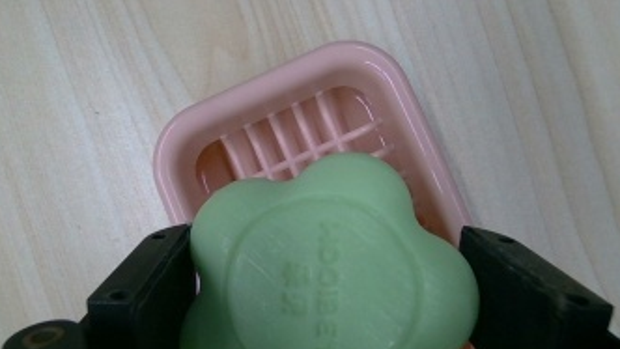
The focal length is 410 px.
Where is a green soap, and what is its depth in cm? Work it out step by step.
Pixel: (337, 307)
Edges: (201, 285), (476, 311)
Size in pixels = √((476 - 201)² + (311 - 285)²) = 276 px
True size ≈ 5.3 cm
Distance from the camera = focal length · true size / size in pixels = 410 · 5.3 / 276 = 7.9 cm
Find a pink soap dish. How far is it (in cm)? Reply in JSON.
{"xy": [331, 103], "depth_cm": 14.4}
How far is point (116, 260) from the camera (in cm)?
16.3
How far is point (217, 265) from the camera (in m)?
0.077
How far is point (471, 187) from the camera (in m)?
0.152
